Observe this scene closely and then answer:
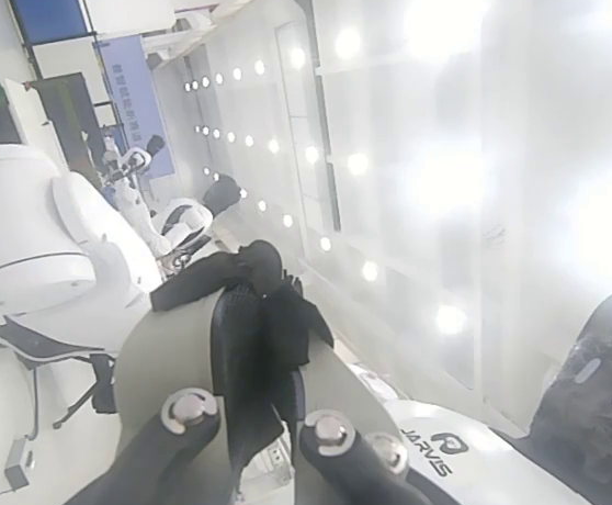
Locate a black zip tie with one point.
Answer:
(261, 327)

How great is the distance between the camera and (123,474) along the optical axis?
0.249 feet

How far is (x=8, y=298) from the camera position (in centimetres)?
30.1

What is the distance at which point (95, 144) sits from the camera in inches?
120.83

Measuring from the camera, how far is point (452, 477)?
1.429ft

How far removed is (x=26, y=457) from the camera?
225.1cm

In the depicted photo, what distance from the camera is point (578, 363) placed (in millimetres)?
584

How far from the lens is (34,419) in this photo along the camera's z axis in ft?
8.502

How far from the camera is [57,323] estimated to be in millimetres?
359
